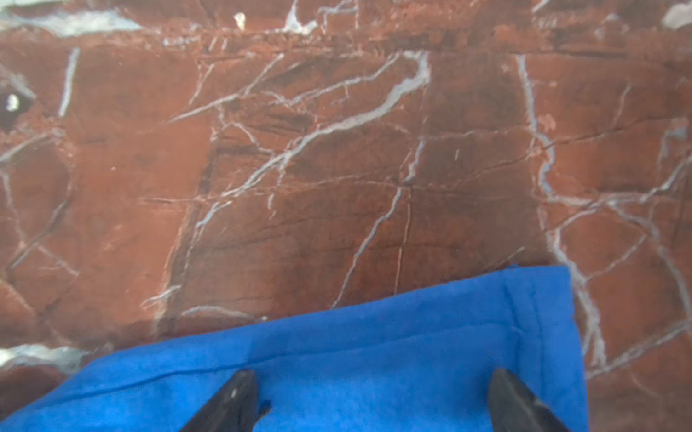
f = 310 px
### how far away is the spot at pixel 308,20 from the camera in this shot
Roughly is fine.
4 inches

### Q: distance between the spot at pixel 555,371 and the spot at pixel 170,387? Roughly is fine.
5 inches

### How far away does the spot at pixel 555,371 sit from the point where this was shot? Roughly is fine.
3 inches

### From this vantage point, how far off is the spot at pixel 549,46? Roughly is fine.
4 inches

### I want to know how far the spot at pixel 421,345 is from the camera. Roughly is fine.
4 inches

